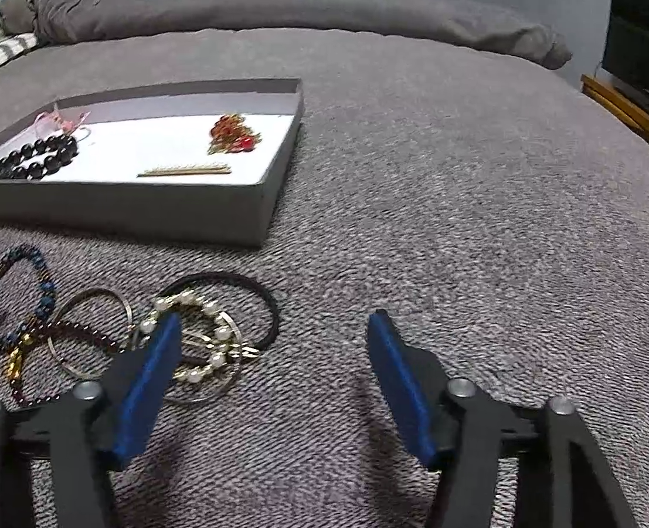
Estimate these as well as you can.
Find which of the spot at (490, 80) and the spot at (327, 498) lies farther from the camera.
the spot at (490, 80)

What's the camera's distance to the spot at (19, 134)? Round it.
approximately 10 inches

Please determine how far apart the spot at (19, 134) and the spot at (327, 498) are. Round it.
approximately 16 inches

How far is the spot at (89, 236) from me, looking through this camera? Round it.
approximately 7 inches

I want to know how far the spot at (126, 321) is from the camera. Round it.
approximately 6 inches

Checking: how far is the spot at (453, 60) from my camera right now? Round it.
approximately 22 inches

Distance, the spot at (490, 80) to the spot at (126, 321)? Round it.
approximately 23 inches

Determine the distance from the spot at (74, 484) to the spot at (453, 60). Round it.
approximately 28 inches

